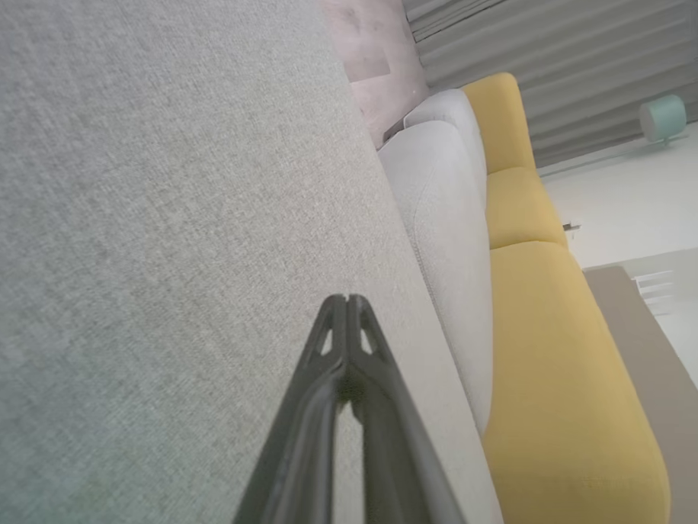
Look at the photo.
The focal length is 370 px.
When you look at this picture and think about how far things are from the camera, which would you say is nearer, the spot at (149, 290) or the spot at (622, 300)? Answer: spot at (149, 290)
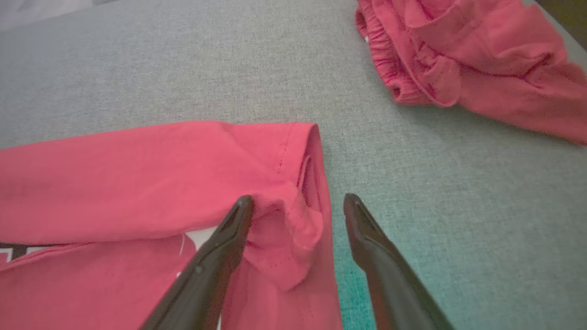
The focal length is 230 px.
When you look at this picture and think about how far things are from the camera, which would you say is nearer, the spot at (275, 77) or the spot at (398, 71)? Answer: spot at (398, 71)
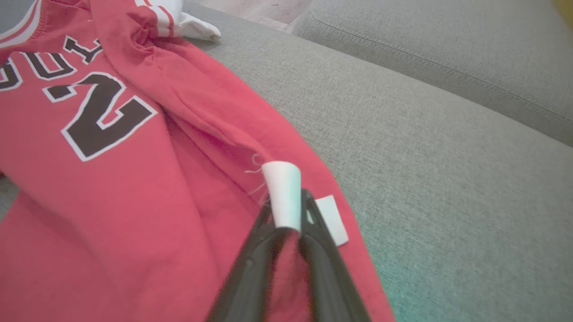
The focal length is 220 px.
When you look at this picture and think about how far things are from the camera, which would you say is nearer, the spot at (499, 133) or the spot at (134, 79)? Answer: spot at (134, 79)
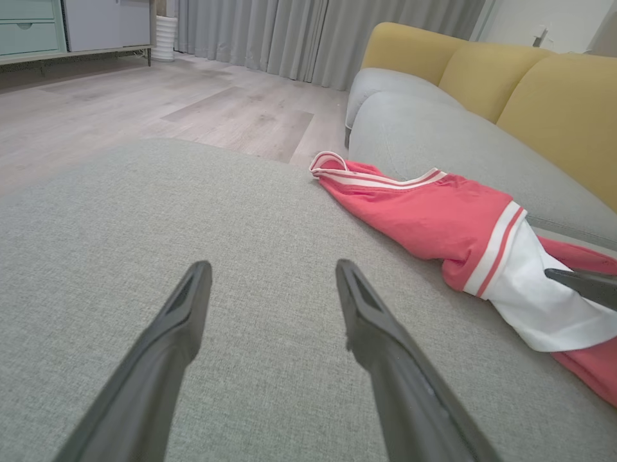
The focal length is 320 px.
When you look at this picture and think about how far things are from the camera, which would you say is nearer, the spot at (440, 319) or the spot at (189, 133)? Answer: spot at (440, 319)
